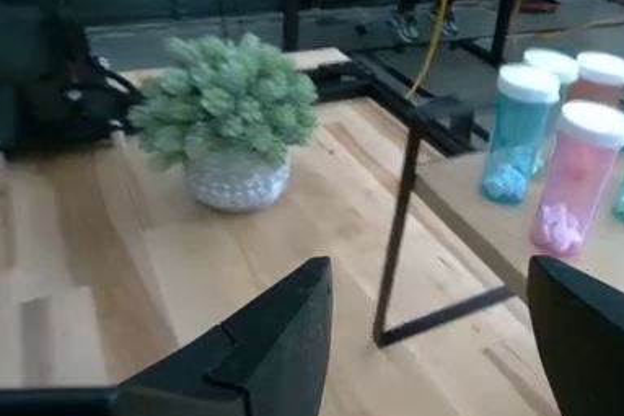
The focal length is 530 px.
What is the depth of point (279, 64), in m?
0.44
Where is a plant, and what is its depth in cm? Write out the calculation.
Location: (227, 103)
Opposite edges: (142, 103), (314, 97)
Apparent size = sqrt((314 - 142)^2 + (103 - 97)^2) = 172 px
Physical size ≈ 13.7 cm
Distance from the camera = focal length * physical size / apparent size = 530 * 13.7 / 172 = 42.2 cm
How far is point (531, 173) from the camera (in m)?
0.27
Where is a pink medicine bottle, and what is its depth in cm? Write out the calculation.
Location: (593, 131)
Opposite edges: (547, 171), (603, 187)
Apparent size = sqrt((603 - 547)^2 + (187 - 171)^2) = 58 px
Physical size ≈ 2.2 cm
Distance from the camera = focal length * physical size / apparent size = 530 * 2.2 / 58 = 20.1 cm
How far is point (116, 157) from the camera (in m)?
0.53
